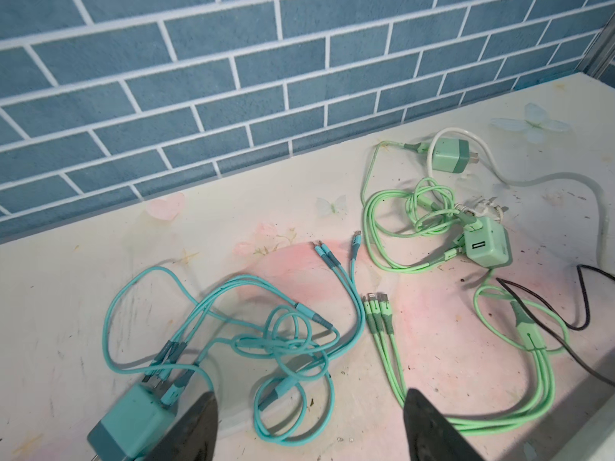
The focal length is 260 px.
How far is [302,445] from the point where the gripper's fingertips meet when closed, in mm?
153

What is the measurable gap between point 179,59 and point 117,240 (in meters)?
0.219

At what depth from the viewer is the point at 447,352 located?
9.32 inches

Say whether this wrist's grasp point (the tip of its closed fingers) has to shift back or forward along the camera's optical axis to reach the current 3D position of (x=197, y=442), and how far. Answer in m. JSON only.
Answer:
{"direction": "back", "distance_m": 0.020}

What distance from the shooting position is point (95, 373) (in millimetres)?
240

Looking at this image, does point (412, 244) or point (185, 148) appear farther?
point (185, 148)

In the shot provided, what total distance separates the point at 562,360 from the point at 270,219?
0.331 m

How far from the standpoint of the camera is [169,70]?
0.316 metres

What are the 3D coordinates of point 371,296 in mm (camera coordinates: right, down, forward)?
(68, 67, 271)

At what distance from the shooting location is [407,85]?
17.59 inches

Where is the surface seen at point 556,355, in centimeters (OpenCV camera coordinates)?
(23.3, 10.9, 23.1)

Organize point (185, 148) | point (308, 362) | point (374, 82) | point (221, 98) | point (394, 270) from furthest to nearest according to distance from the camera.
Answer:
point (374, 82) → point (185, 148) → point (221, 98) → point (394, 270) → point (308, 362)

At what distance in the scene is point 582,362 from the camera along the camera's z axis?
0.742ft

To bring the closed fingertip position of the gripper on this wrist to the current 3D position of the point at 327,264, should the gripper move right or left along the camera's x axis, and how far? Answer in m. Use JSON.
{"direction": "right", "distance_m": 0.023}

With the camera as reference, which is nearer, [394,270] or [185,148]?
[394,270]

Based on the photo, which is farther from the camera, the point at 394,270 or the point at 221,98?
the point at 221,98

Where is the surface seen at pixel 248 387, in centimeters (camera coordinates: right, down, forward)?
(-5.4, 13.5, 22.7)

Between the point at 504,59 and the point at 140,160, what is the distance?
0.622 meters

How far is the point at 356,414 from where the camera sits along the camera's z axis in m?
0.211

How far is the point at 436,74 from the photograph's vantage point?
1.486 feet

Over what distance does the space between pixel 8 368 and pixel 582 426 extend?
1.723ft

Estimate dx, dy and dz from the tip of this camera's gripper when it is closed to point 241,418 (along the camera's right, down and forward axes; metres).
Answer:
(-0.056, 0.094, 0.123)

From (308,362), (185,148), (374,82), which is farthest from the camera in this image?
(374,82)

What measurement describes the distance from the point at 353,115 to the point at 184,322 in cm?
38.7

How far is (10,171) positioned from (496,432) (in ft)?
1.889

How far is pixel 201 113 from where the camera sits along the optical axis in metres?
0.361

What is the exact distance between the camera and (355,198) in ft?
1.179
